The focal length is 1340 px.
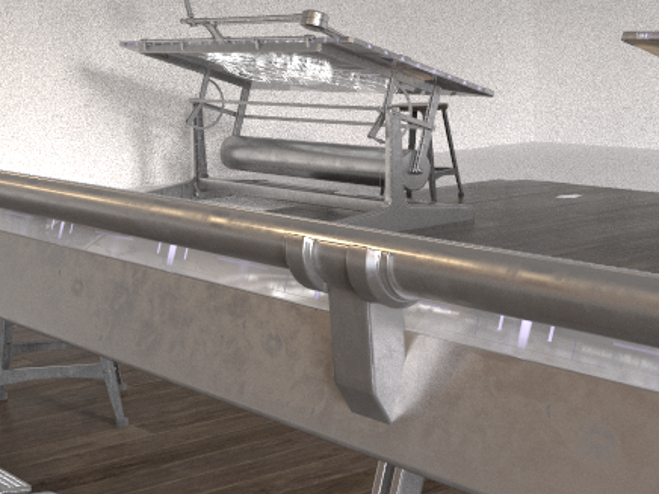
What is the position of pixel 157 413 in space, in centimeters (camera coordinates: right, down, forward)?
(-44, 43, 344)

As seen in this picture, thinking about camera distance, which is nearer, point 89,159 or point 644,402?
point 644,402

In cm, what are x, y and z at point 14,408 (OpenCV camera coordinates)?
(-84, 43, 353)

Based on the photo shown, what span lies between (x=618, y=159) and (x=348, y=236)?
889 centimetres

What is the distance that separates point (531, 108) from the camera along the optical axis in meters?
10.5

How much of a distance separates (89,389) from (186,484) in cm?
88

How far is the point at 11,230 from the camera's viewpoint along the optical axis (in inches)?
24.1

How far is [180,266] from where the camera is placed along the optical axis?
1.63 ft

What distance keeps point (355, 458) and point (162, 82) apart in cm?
573

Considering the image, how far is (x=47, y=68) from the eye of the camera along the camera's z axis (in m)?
7.96

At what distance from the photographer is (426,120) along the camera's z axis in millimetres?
6424

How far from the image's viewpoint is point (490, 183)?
7.97 meters

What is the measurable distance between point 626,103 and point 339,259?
381 inches

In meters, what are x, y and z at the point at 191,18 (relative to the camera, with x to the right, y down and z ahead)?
(-0.68, -1.13, 6.62)

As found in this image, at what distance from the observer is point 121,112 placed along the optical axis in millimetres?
8289

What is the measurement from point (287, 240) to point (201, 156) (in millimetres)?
7295

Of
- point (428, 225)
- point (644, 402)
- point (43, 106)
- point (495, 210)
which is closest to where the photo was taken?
point (644, 402)

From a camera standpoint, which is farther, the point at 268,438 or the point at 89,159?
the point at 89,159

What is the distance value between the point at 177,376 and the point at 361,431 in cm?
11

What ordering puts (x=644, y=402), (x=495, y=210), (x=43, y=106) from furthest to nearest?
(x=43, y=106), (x=495, y=210), (x=644, y=402)

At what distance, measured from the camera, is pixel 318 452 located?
10.1 feet

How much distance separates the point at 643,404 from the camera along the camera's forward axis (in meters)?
0.33

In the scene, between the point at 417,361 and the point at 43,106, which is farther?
the point at 43,106
